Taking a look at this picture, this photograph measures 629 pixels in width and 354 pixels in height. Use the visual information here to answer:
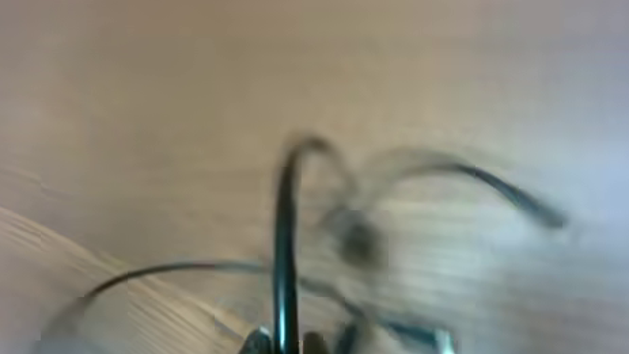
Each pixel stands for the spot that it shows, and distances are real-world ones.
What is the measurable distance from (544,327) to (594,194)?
69mm

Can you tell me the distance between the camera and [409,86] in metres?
0.276

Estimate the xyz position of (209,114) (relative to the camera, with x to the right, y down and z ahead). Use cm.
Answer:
(-8.5, -5.1, 35.7)

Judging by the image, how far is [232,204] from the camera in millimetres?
326

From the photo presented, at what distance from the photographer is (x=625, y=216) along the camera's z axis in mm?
209

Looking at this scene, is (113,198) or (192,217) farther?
(113,198)

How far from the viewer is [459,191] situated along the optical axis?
0.248 meters

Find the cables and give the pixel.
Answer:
(280, 221)

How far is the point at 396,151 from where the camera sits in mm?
272

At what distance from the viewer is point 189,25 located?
15.44 inches

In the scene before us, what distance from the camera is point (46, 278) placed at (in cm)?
42.3

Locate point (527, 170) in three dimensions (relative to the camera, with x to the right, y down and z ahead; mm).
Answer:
(111, -3, 234)

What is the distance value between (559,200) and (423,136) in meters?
0.080

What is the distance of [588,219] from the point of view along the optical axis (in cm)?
21.6

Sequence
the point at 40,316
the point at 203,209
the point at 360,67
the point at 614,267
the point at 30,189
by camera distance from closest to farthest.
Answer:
1. the point at 614,267
2. the point at 360,67
3. the point at 203,209
4. the point at 40,316
5. the point at 30,189

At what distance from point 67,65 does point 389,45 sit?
37.9 cm

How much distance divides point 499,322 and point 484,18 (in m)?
0.171

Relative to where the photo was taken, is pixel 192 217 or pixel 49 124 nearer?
pixel 192 217
